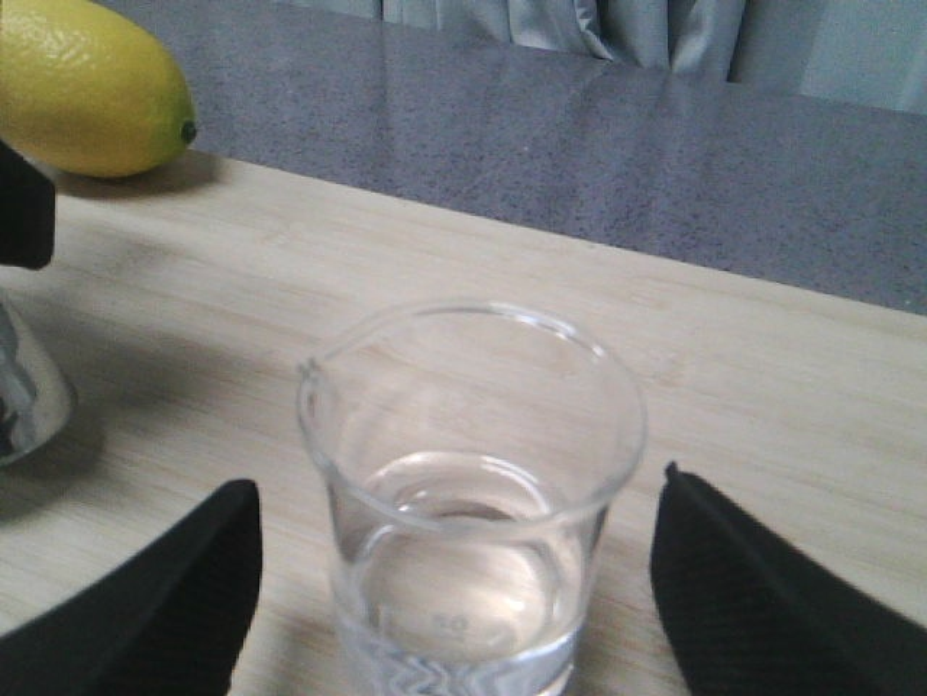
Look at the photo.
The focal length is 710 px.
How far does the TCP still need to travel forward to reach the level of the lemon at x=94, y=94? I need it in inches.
6.4
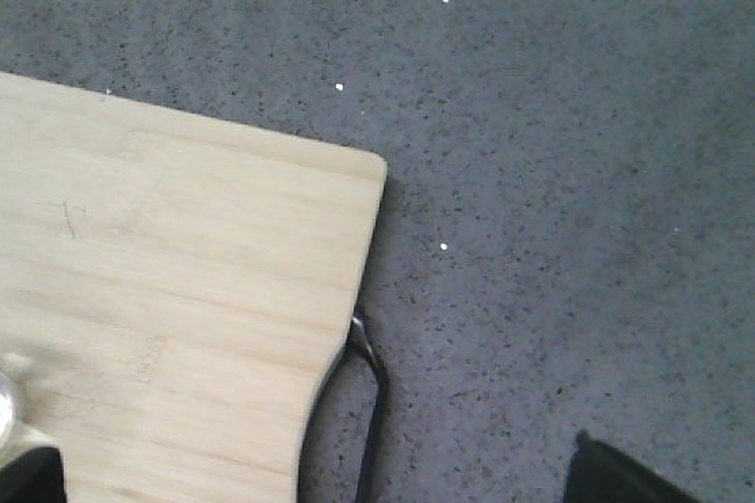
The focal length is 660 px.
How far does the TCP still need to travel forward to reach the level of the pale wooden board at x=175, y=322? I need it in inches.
5.5
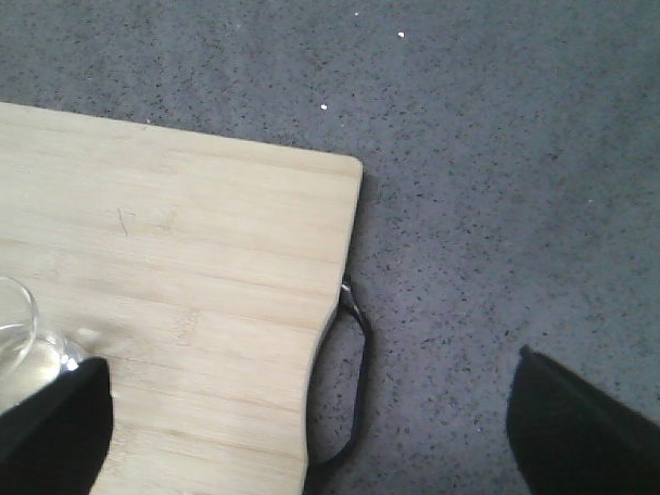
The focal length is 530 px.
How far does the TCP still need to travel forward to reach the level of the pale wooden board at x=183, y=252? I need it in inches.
6.5
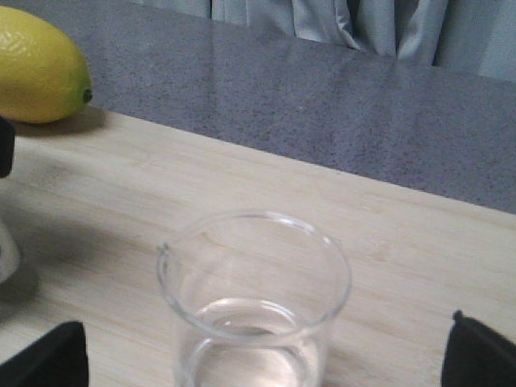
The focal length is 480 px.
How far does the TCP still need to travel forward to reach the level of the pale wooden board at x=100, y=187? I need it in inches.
5.6
